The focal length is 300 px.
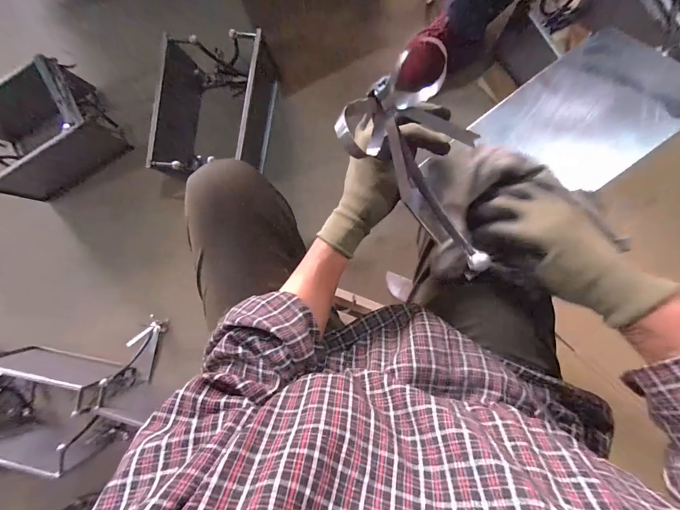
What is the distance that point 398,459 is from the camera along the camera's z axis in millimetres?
203

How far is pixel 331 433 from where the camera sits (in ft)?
0.645

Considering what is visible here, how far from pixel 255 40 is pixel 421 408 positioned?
789 millimetres

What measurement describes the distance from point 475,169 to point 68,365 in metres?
1.356

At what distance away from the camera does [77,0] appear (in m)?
0.812

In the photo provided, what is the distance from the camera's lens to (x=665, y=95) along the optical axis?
0.318m

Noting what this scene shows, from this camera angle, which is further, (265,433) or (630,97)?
(630,97)

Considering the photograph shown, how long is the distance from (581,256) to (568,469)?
6.56 inches

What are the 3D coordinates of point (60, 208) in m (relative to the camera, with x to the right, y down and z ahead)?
(-0.967, -0.161, 1.030)

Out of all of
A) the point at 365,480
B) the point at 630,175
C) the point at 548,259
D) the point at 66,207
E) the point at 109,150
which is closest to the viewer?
the point at 365,480

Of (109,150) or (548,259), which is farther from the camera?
(109,150)

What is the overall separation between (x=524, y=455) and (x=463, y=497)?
0.056 metres

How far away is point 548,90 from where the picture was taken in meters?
0.354

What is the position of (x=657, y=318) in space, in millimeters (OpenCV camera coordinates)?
(258, 52, 241)

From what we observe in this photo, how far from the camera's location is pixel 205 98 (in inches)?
33.00

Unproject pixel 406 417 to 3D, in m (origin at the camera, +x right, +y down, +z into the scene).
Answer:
(0.052, 0.125, 0.229)

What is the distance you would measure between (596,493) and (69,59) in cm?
132.6

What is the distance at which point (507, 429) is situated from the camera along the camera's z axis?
0.220m

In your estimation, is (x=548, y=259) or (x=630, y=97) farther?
(x=630, y=97)

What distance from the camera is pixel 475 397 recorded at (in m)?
0.279

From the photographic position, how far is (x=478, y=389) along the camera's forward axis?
284mm

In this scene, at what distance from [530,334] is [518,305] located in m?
0.036

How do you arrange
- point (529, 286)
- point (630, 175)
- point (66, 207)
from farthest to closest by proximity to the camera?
point (66, 207)
point (630, 175)
point (529, 286)
